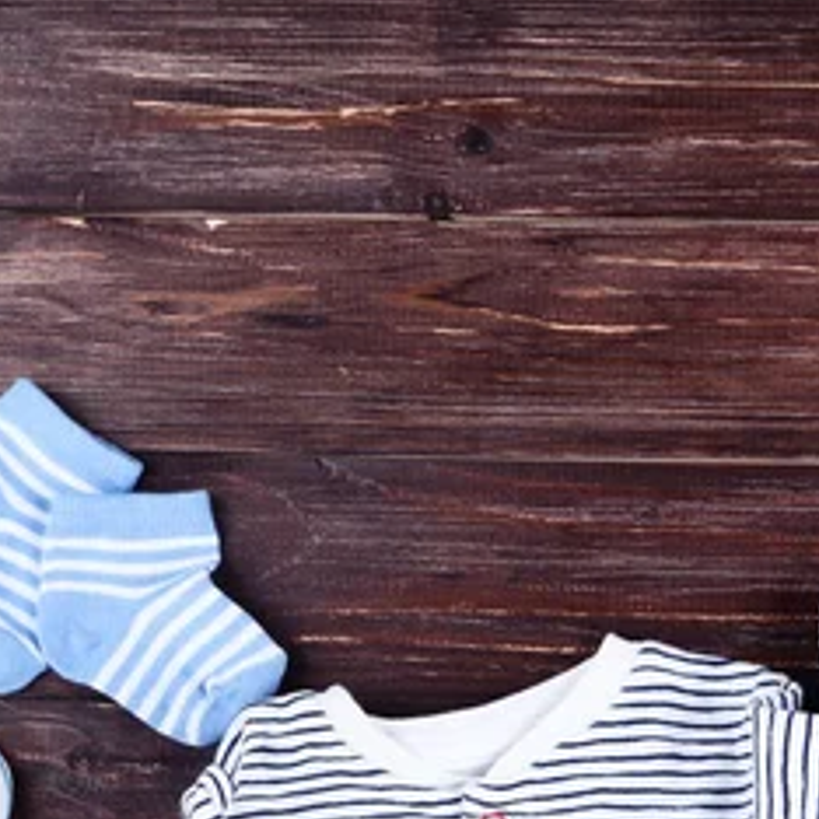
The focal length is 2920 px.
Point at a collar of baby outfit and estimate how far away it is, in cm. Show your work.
Pixel: (488, 726)
Endpoints: (358, 754), (617, 694)
Size in pixels = √((617 - 358)² + (754 - 694)²) = 266 px
Real size ≈ 9.4 cm
Depth = focal length · real size / size in pixels = 2920 · 9.4 / 266 = 103.2 cm
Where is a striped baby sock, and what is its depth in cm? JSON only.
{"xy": [1, 526], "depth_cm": 107.6}
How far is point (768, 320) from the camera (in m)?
1.082
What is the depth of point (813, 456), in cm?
108.2
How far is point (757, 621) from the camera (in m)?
1.080
